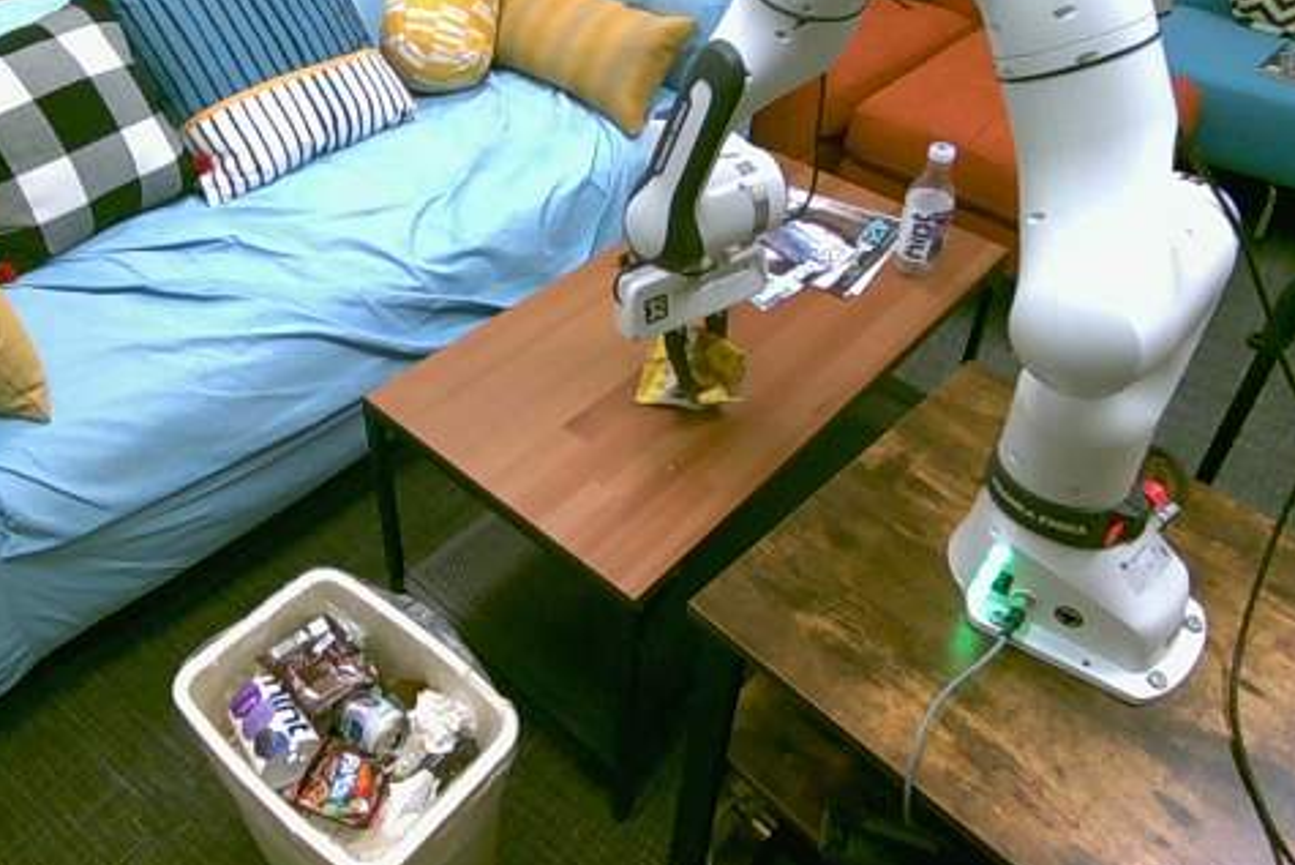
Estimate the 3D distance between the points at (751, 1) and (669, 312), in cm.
40.7
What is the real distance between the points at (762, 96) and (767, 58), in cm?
3.5
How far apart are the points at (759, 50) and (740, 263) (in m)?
0.375
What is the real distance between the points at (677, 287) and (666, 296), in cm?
1.6
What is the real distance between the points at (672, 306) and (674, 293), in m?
0.016
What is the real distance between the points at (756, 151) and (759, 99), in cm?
16.1
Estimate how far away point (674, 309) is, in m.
1.240
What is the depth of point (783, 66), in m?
0.947
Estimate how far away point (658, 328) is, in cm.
123.7
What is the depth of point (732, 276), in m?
1.269
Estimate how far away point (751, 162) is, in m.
1.105
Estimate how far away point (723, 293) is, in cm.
127.0
